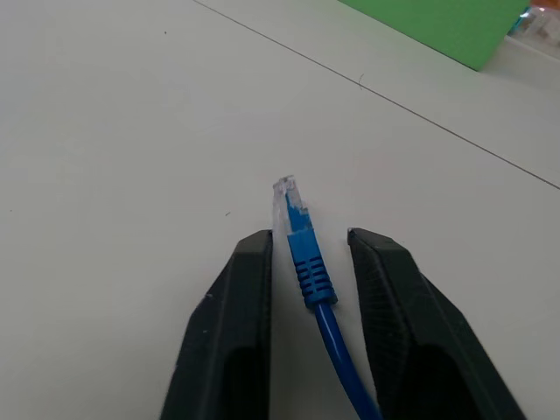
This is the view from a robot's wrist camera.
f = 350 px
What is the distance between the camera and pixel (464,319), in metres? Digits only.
0.063
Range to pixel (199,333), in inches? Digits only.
2.5
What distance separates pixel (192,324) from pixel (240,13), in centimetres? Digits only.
20.7
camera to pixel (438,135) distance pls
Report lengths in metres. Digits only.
0.175
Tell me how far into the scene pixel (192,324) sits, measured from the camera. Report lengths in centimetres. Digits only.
6.5
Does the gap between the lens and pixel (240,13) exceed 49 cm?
no
